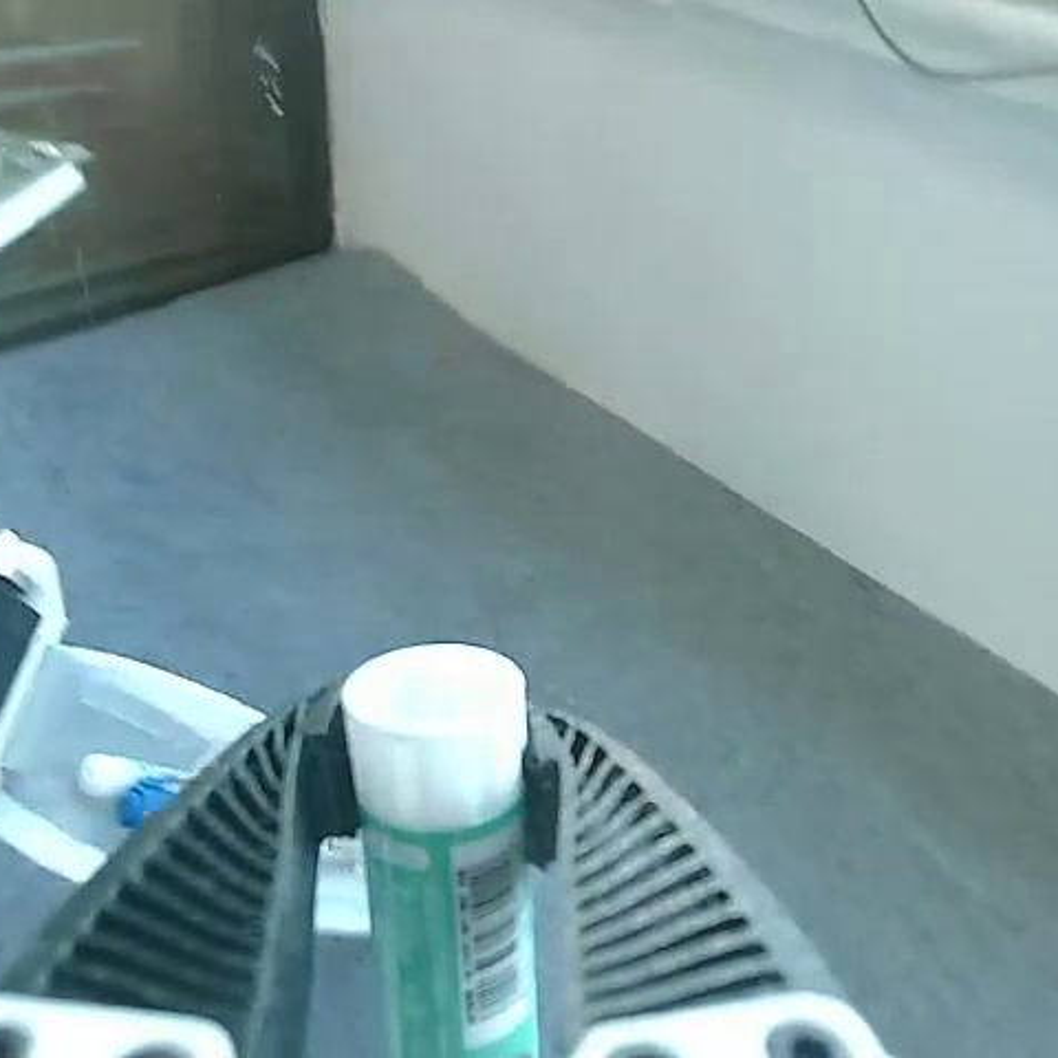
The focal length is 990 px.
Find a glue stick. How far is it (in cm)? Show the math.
Position in the image: (448, 838)
Edges: (365, 854), (524, 849)
Size in pixels = √((524 − 365)² + (854 − 849)²) = 159 px
Physical size ≈ 1.9 cm
Depth = focal length × physical size ÷ size in pixels = 990 × 1.9 ÷ 159 = 11.8 cm
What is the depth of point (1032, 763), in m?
0.440
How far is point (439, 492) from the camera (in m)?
0.563
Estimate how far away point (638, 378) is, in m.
0.597
